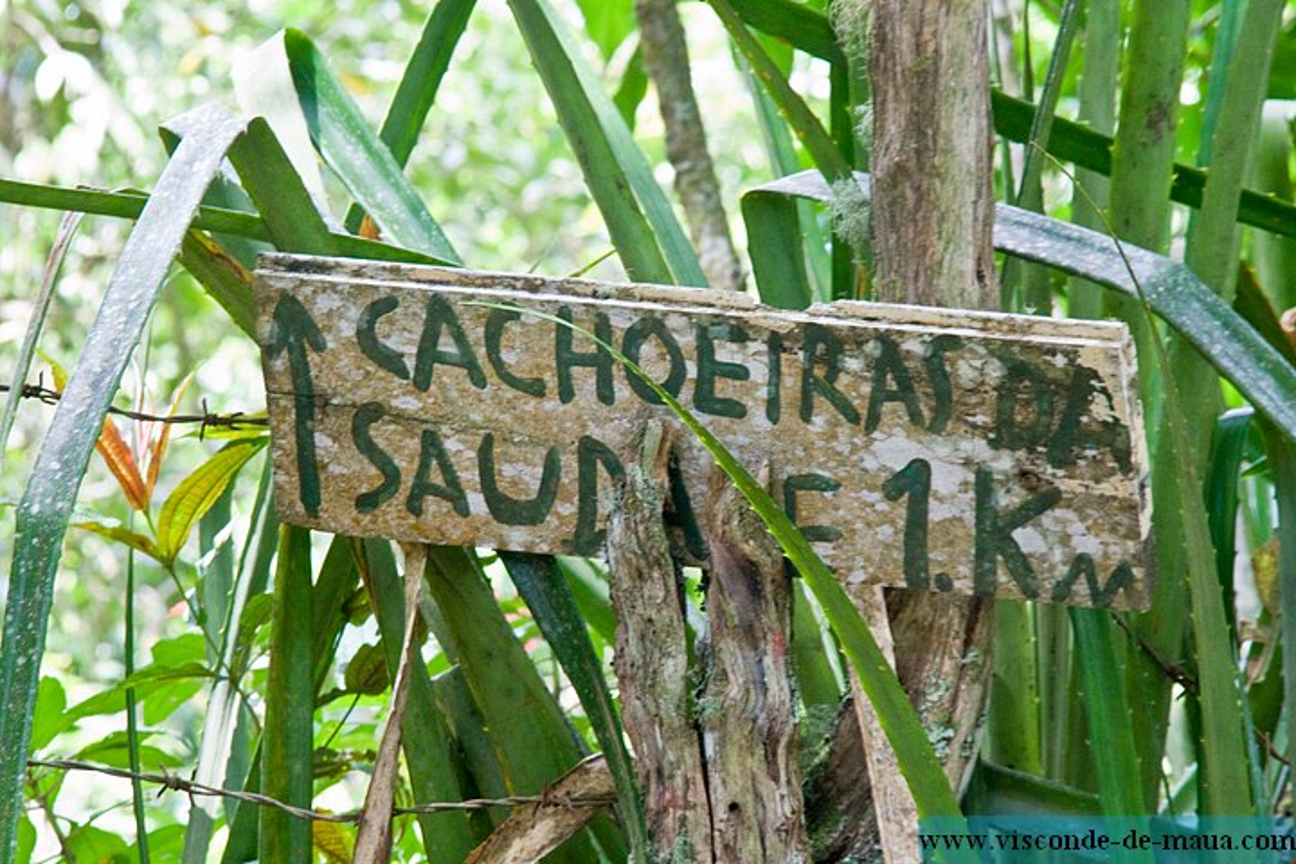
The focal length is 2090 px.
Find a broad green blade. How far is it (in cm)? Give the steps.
Pixel: (1102, 159)
Endpoints: (990, 101), (1293, 224)
Apparent span = sqrt((1293 - 990)^2 + (224 - 101)^2) = 327 px
Actual span: about 32.3 cm
Distance = focal length * actual span / apparent span = 2090 * 32.3 / 327 = 206.4 cm
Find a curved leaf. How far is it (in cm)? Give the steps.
Pixel: (342, 139)
Endpoints: (265, 44), (456, 263)
Apparent span = sqrt((456 - 265)^2 + (263 - 44)^2) = 291 px
Actual span: about 28.7 cm
Distance = focal length * actual span / apparent span = 2090 * 28.7 / 291 = 206.1 cm
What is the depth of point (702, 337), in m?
1.794
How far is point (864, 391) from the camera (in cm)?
176.5
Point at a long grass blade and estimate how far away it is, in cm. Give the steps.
Pixel: (832, 605)
Endpoints: (533, 310), (958, 821)
Apparent span = sqrt((958 - 533)^2 + (821 - 310)^2) = 665 px
Actual span: about 50.1 cm
Distance = focal length * actual span / apparent span = 2090 * 50.1 / 665 = 157.5 cm
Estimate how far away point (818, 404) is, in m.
1.781
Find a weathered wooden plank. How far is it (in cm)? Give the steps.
Pixel: (762, 378)
Endpoints: (265, 371), (1143, 472)
Apparent span = sqrt((1143 - 265)^2 + (472 - 371)^2) = 884 px
Actual span: about 76.3 cm
Distance = focal length * actual span / apparent span = 2090 * 76.3 / 884 = 180.4 cm
